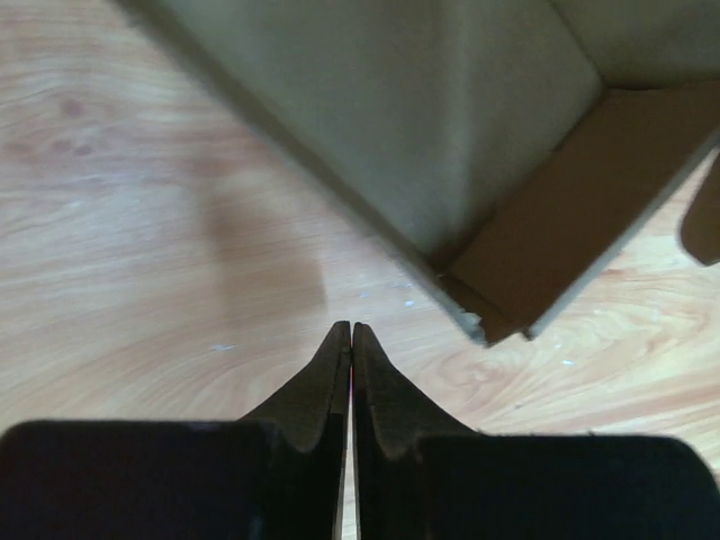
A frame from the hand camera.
depth at the point at <681, 64>: 14.1 centimetres
depth at the point at <81, 305>: 15.0 centimetres
depth at the point at <66, 110>: 13.3 centimetres
